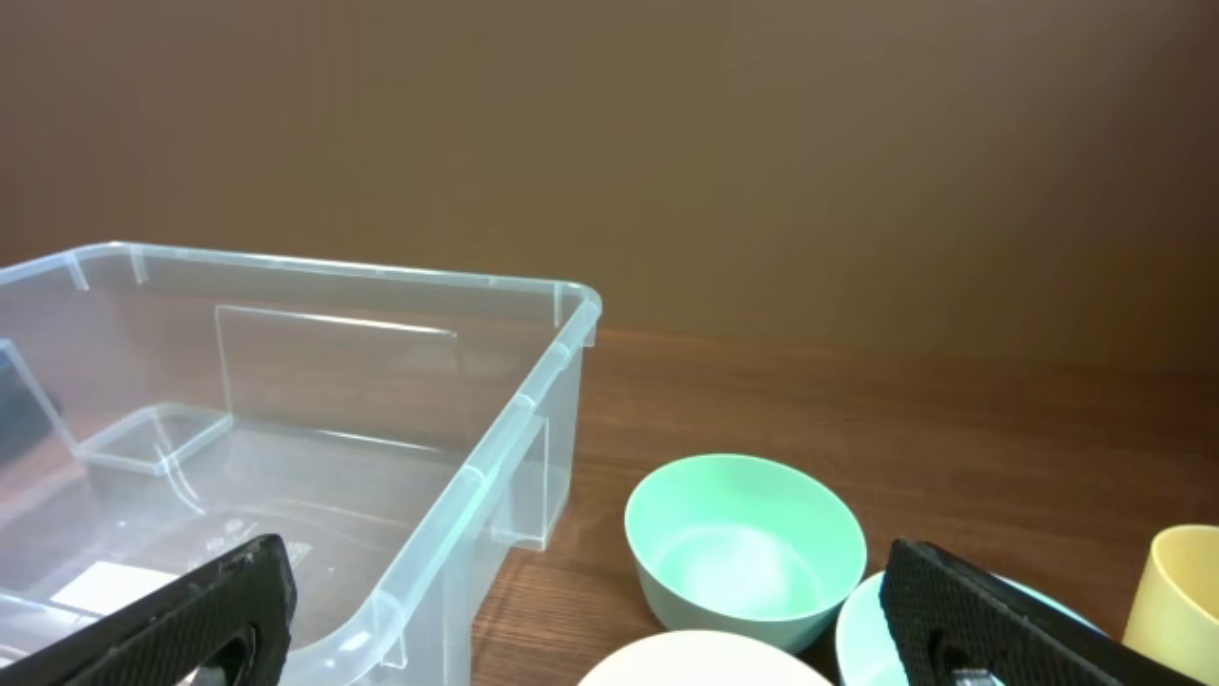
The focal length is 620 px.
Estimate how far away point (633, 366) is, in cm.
56.9
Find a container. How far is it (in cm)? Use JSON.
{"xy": [315, 401], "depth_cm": 45.0}
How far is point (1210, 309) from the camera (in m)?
0.552
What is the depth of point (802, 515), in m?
0.346
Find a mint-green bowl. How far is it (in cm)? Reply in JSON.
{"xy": [743, 532], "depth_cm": 36.3}
